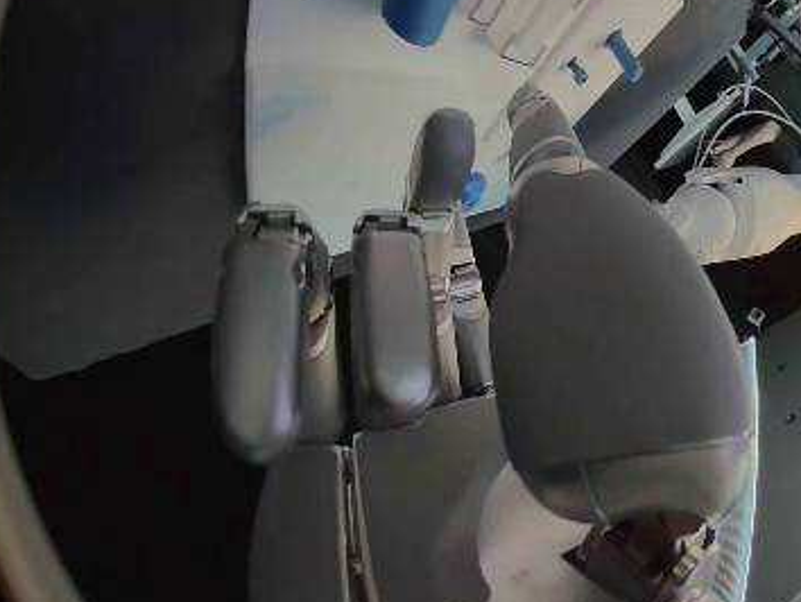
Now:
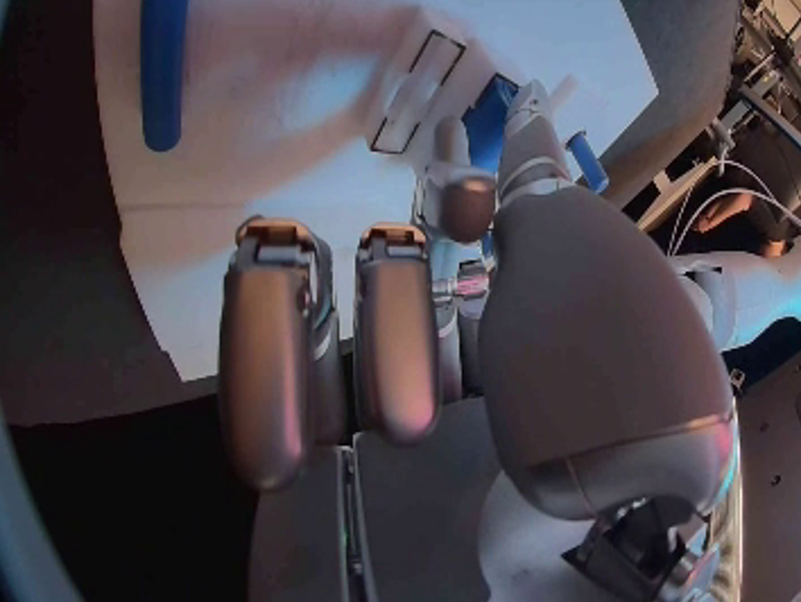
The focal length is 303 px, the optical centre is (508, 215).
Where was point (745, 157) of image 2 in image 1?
[768, 87]
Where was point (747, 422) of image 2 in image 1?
[766, 361]
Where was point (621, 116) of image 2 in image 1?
[651, 22]
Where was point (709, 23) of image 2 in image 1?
out of view
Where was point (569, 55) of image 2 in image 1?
out of view
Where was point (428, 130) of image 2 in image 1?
[510, 7]
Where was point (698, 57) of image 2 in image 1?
out of view
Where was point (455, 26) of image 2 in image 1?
out of view
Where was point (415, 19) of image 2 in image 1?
out of view
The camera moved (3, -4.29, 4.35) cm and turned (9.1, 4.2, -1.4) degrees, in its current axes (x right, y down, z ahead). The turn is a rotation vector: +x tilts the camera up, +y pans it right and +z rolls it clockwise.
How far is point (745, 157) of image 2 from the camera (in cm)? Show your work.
In image 1: (768, 87)
Lens distortion: too large to triangulate
Estimated depth ~ 124.1 cm
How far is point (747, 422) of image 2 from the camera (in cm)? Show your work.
In image 1: (766, 361)
Lens distortion: too large to triangulate
Estimated depth ~ 215.6 cm
